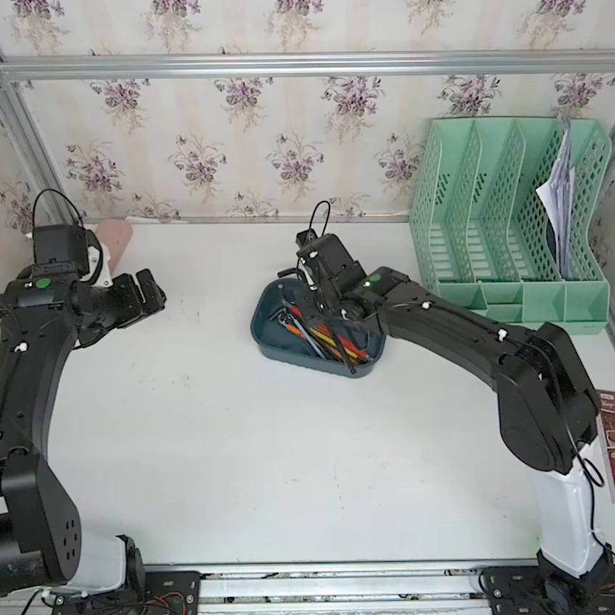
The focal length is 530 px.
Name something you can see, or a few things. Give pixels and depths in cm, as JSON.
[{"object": "long black hex key", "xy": [304, 331], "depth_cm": 101.6}, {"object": "pink case", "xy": [114, 231], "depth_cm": 117.7}]
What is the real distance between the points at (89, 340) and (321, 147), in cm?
62.4
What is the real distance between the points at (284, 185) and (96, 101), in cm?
42.1
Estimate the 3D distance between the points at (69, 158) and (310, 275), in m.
0.691
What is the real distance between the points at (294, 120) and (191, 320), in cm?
45.7
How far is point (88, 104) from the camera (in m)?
1.044
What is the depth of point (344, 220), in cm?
126.9
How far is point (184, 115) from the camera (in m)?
1.076
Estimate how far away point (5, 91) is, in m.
0.981
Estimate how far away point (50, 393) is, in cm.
55.8
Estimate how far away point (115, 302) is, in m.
0.733
